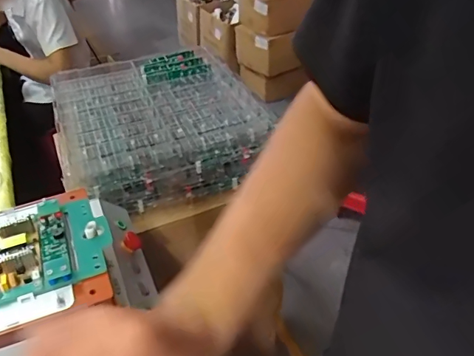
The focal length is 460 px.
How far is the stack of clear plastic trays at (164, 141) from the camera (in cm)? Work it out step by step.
Edges: (56, 123), (275, 123)
Actual size ≈ 44.9 cm
Apparent size = 275 − 56 = 219 px
Distance from the camera = focal length × actual size ÷ apparent size = 460 × 44.9 ÷ 219 = 94.3 cm
